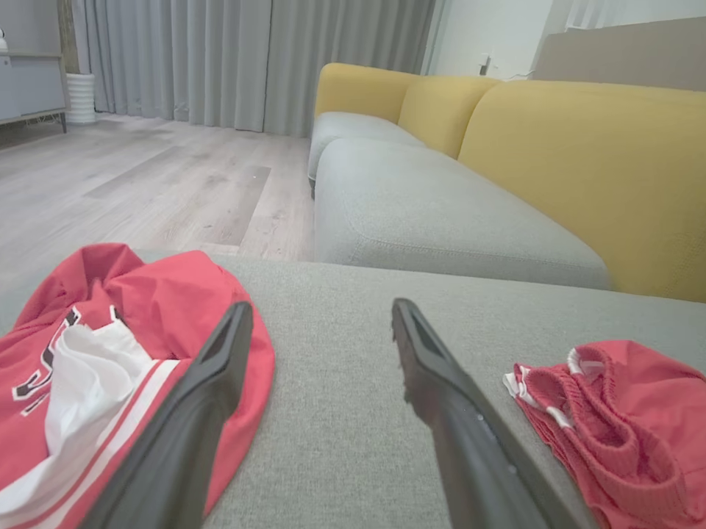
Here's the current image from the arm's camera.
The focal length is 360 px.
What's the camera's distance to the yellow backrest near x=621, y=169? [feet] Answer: Estimated at 2.7 feet.
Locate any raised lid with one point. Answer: I don't see the raised lid anywhere in the frame.
